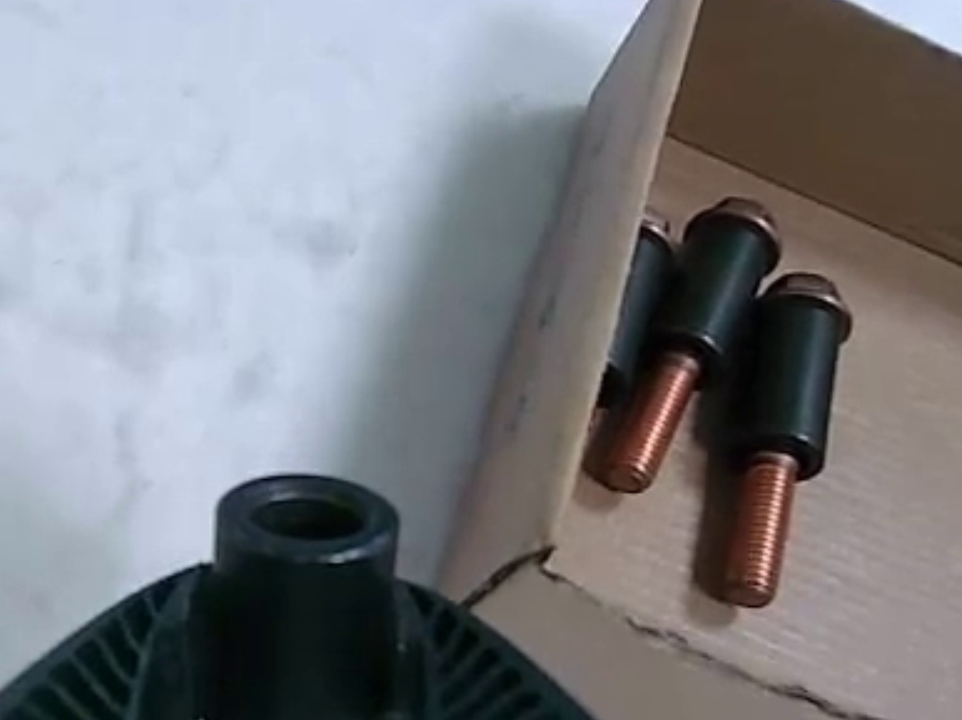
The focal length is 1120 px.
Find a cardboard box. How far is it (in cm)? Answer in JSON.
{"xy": [915, 696], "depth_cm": 21.1}
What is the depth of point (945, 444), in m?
0.24
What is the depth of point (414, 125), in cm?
25.3
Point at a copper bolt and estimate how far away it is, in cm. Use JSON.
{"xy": [761, 531], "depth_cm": 20.7}
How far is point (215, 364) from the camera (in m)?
0.21
